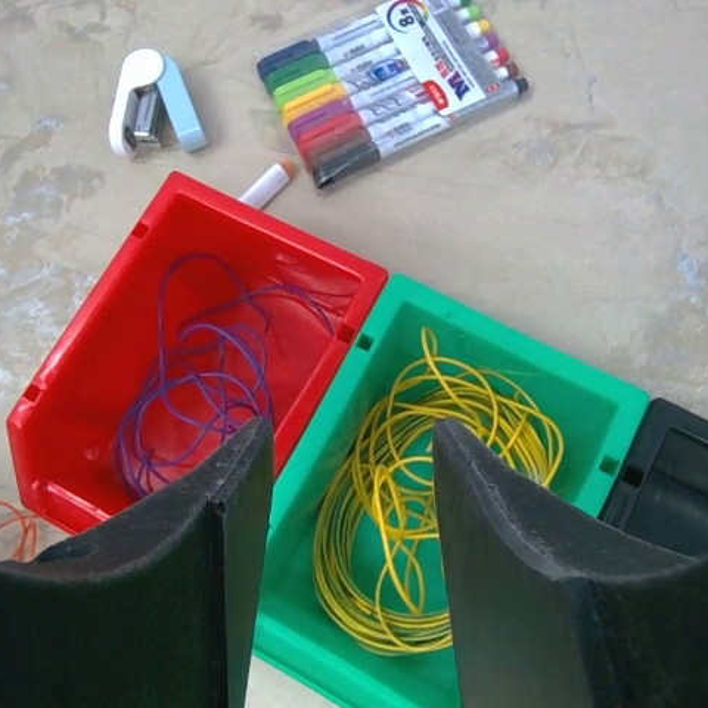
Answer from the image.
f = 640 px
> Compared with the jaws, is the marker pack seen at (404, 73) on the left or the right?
right
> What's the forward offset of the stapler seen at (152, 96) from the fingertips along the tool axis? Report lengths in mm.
290
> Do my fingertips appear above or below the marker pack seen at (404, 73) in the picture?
below
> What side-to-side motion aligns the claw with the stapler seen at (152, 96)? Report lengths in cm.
12.4 to the left
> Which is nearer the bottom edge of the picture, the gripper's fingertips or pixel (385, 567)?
pixel (385, 567)
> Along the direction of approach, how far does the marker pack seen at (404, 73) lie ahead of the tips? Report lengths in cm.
29.9
